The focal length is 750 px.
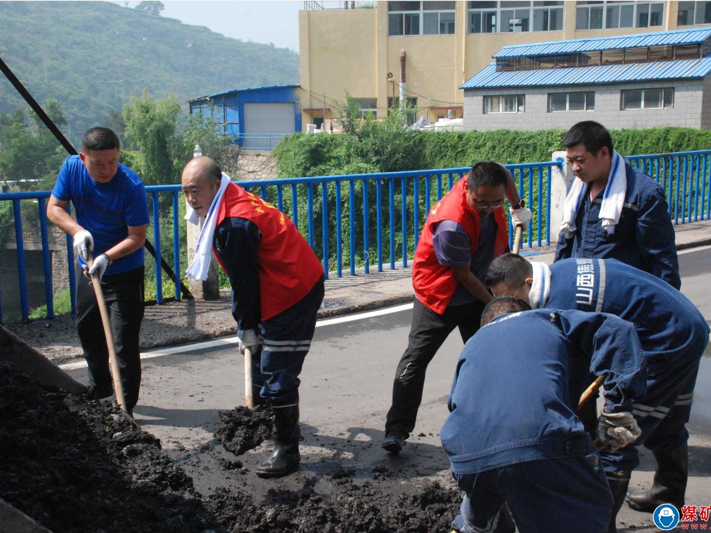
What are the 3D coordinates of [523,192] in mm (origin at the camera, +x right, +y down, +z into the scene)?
(2525, -1104, 11146)

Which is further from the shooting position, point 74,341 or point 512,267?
point 74,341

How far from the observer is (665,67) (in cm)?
3708

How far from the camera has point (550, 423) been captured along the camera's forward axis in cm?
234

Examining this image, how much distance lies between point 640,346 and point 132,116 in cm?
6448

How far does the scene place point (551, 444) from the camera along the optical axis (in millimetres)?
2347

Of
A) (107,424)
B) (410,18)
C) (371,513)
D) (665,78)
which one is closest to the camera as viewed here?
(371,513)

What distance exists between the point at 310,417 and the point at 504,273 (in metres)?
2.28

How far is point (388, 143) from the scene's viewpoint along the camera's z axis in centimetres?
4044

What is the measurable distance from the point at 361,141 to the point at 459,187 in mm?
36843

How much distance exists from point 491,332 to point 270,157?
49.1 meters

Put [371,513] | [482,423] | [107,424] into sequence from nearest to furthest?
[482,423] → [371,513] → [107,424]

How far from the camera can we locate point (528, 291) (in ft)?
9.96

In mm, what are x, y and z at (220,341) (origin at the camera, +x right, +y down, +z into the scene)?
(-1188, 664, 6592)

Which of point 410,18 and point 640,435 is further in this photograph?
point 410,18

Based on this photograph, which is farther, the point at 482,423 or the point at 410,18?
the point at 410,18

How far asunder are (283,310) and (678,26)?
5594cm

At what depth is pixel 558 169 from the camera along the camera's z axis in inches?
430

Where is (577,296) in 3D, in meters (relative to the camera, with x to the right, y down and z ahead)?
(0.90, 0.12, 3.02)

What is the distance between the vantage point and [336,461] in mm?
4233

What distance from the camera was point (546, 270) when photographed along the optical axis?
3094 mm

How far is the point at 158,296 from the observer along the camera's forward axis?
7700mm

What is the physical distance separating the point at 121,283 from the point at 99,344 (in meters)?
0.43
